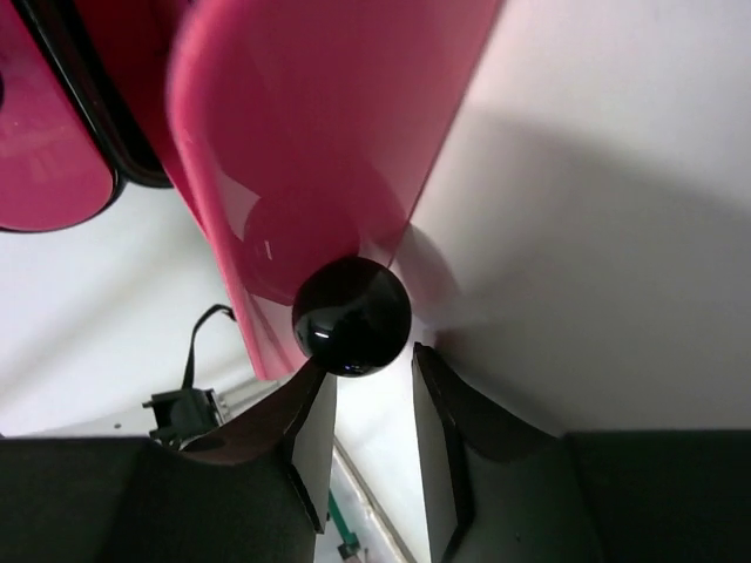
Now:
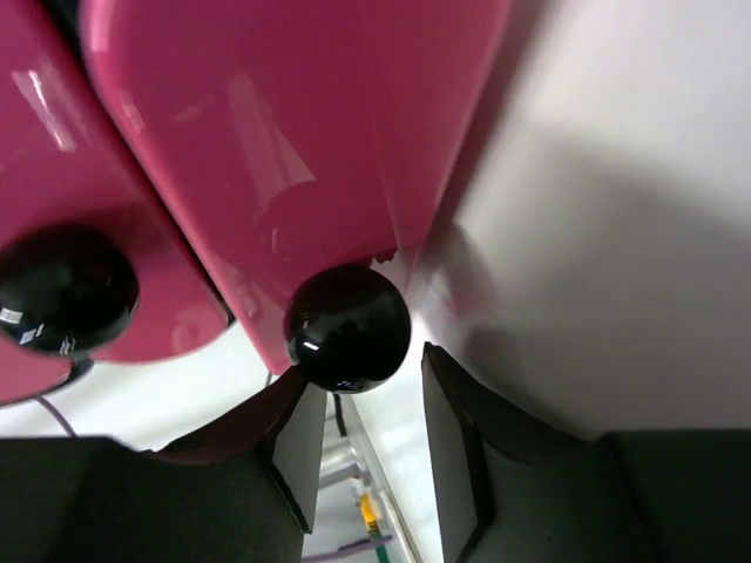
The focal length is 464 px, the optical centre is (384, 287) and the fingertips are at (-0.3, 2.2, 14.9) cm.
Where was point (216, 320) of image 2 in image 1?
[101, 182]
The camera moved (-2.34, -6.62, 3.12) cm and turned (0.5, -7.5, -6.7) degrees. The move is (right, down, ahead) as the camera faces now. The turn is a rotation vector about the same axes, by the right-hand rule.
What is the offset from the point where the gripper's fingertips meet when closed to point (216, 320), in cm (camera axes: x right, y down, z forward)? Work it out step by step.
In image 1: (101, 182)
Lens distortion: small
With the camera's turn undone = (101, 182) rotated by (-0.5, 7.5, 6.7) degrees = (192, 166)
Shift in y = 166 - 320 = -154 px
Pixels from centre = 166 - 287 = -121 px
Depth = (focal length · move down - pixels from centre · move ahead) / shift = (464 · (-6.62) - (-121) · 3.12) / (-154) = (-3071.68 - (-377.52)) / (-154) = -2694.16 / (-154) = 17.5 cm
Right of the camera = (x - centre x) · depth / focal length = (216 - 384) · 17.5 / 464 = -6.3 cm
Down from the camera = (y - centre y) · depth / focal length = (320 - 287) · 17.5 / 464 = 1.2 cm
From the fingertips = (right, down, depth) - fingertips = (-6.3, 1.2, 17.5) - (-0.3, 2.2, 14.9) = (-6.0, -1.0, 2.6) cm
Between the fingers? no
